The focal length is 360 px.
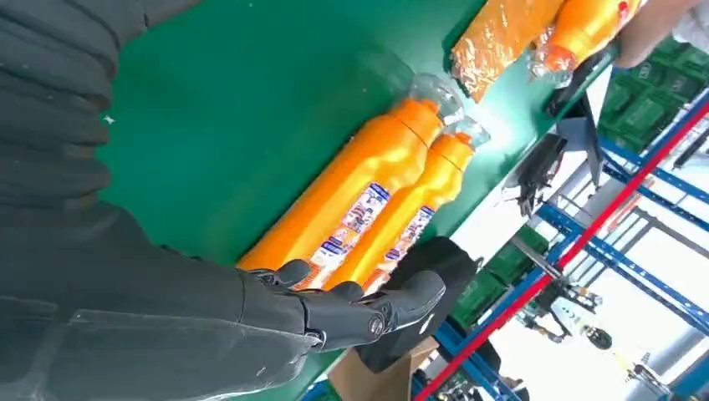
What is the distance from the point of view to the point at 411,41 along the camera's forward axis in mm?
337

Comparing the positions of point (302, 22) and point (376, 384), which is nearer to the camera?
point (302, 22)

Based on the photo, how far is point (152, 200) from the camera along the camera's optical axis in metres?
0.266

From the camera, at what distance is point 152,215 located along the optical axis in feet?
0.903

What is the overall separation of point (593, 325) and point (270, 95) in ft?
13.837

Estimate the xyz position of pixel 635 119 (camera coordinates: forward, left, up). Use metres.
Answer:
(2.288, -1.795, 0.530)

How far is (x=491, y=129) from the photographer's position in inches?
22.38

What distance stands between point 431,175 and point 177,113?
27.4 cm

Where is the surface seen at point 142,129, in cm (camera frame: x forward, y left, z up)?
(23.0, 13.6, 4.7)

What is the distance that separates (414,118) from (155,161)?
22.0 centimetres

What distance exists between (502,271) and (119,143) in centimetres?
247.7

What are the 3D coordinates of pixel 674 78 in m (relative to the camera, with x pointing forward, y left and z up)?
(2.237, -1.999, 0.779)

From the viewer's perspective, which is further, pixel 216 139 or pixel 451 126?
pixel 451 126

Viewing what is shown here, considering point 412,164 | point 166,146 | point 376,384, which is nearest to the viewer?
point 166,146

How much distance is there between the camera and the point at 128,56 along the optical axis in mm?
200

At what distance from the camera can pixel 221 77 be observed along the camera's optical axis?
24.3 centimetres

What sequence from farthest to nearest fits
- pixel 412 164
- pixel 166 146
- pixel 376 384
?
pixel 376 384
pixel 412 164
pixel 166 146

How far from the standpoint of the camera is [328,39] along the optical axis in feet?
0.911

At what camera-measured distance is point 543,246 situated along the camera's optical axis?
7.639ft

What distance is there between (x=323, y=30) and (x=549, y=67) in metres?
0.324

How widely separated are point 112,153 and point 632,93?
2.953m

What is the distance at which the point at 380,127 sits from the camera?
13.19 inches

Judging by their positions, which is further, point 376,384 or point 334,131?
point 376,384
